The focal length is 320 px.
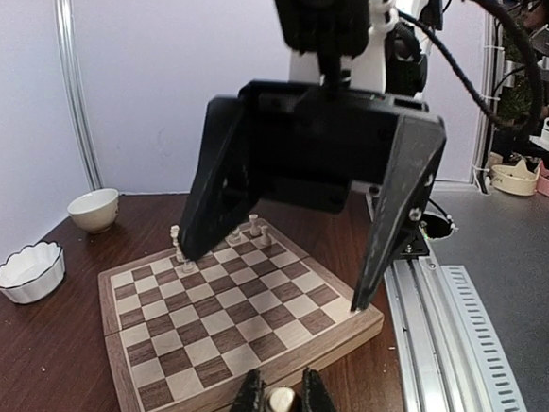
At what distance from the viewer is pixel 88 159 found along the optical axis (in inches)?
31.22

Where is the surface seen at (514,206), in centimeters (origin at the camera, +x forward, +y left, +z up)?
(55.7, -52.2, 0.5)

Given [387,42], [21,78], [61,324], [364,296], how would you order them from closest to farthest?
[364,296] < [387,42] < [61,324] < [21,78]

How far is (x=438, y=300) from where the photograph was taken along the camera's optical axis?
355 mm

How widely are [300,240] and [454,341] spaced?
0.956ft

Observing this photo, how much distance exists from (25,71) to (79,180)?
33.6cm

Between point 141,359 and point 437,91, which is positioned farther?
point 437,91

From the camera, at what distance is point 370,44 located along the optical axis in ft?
0.587

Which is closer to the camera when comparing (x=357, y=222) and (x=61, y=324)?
(x=61, y=324)

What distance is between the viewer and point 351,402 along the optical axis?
9.98 inches

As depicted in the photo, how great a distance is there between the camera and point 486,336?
29.0 cm

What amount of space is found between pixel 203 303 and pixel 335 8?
0.338 m

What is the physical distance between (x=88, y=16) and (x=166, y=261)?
0.693 m

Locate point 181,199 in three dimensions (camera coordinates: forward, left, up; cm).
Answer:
(70.4, 21.1, 1.5)

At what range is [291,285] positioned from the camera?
38.1 centimetres

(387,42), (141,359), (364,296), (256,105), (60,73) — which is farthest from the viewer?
(60,73)

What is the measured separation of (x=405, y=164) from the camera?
11.4 cm

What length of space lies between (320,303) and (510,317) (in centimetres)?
24.9

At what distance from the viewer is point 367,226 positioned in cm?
54.2

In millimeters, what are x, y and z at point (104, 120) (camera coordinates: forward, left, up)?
(759, 460, 235)

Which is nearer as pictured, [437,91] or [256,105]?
[256,105]

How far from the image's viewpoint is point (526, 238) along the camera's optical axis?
0.449m

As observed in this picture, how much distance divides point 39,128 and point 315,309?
74.6 cm
